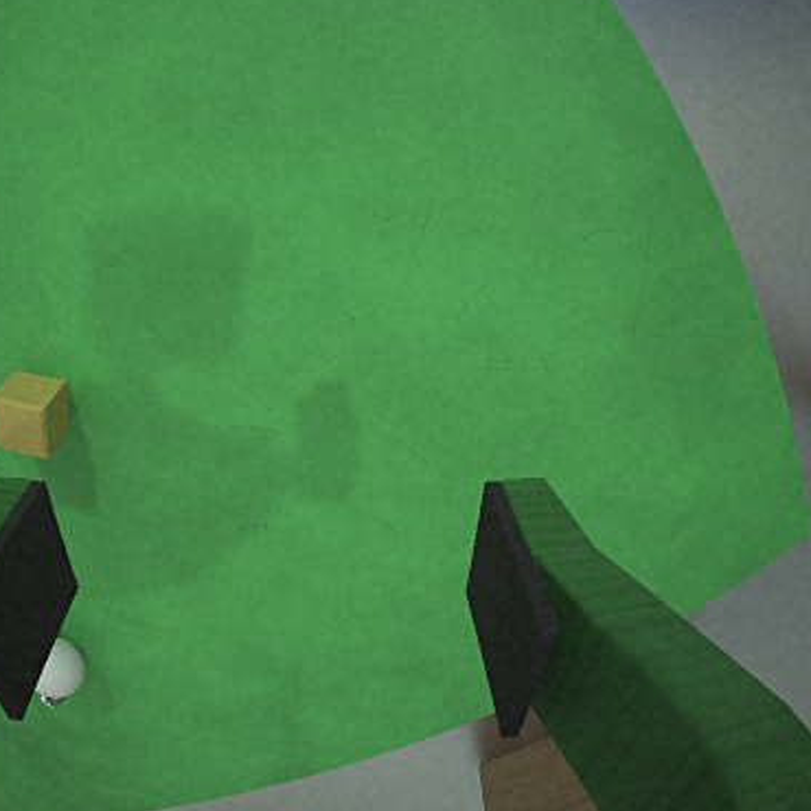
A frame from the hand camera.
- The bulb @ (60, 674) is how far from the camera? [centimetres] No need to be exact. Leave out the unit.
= 24
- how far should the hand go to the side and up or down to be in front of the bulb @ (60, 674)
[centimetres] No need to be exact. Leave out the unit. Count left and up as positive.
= 11, -16
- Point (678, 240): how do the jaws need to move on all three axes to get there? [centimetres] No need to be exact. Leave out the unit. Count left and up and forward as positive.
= -12, 3, 9
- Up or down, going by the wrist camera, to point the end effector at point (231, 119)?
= up
